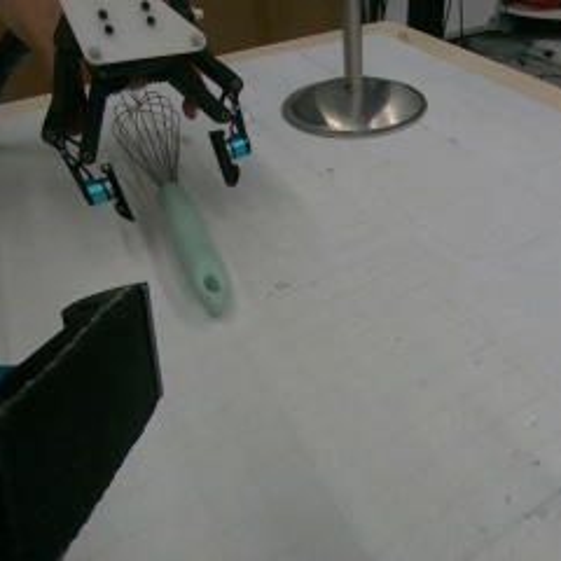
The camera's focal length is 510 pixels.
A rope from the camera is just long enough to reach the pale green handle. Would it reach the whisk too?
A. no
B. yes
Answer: A
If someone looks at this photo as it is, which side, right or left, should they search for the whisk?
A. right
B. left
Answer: B
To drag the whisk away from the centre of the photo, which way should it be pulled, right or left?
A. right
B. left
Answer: B
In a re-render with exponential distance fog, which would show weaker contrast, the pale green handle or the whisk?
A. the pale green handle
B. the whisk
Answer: B
